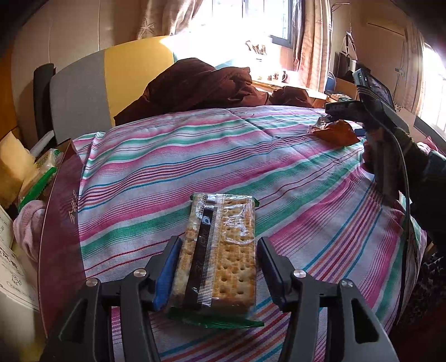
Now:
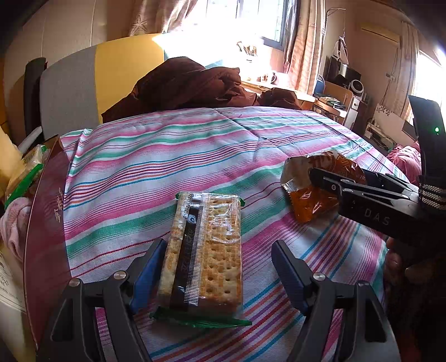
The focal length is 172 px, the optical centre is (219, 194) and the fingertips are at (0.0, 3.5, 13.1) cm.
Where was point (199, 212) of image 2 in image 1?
[214, 213]
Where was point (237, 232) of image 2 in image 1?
[251, 232]
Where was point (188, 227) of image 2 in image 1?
[203, 228]
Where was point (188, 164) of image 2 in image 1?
[202, 166]
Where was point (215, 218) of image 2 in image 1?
[229, 219]
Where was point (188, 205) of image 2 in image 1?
[202, 207]
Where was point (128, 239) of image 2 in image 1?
[142, 240]
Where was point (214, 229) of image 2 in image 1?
[229, 230]
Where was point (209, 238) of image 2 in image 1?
[223, 239]
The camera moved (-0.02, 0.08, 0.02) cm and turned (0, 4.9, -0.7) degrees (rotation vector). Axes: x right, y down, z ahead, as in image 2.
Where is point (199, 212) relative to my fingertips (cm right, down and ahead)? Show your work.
In image 1: (214, 213)
Lens distortion: small
With the camera's turn undone = (214, 213) rotated by (0, -4.9, 0.7) degrees = (199, 213)
Parallax in y = 213 - 212 = 1 px, too small to triangulate
Estimated depth ≈ 12.5 cm
Right of the camera = (x - centre x) * depth / focal length = (199 - 219) * 12.5 / 172 = -1.5 cm
Down from the camera = (y - centre y) * depth / focal length = (212 - 194) * 12.5 / 172 = 1.3 cm
From the fingertips = (right, down, depth) - fingertips = (-1.5, 1.3, 12.5) - (0.0, 3.5, 13.1) = (-1.5, -2.2, -0.6) cm
Would closing now pinch that exact spot? no
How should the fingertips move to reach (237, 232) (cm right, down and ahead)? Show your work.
In image 1: (251, 232)
Lens distortion: small
With the camera's turn undone = (251, 232) rotated by (0, -4.9, 0.7) degrees = (236, 232)
Parallax in x = 236 - 237 = -1 px, too small to triangulate
Estimated depth ≈ 11.3 cm
Right of the camera = (x - centre x) * depth / focal length = (237 - 219) * 11.3 / 172 = 1.2 cm
Down from the camera = (y - centre y) * depth / focal length = (232 - 194) * 11.3 / 172 = 2.5 cm
From the fingertips = (right, down, depth) - fingertips = (1.2, 2.5, 11.3) - (0.0, 3.5, 13.1) = (1.2, -1.0, -1.8) cm
Would closing now pinch that exact spot? maybe
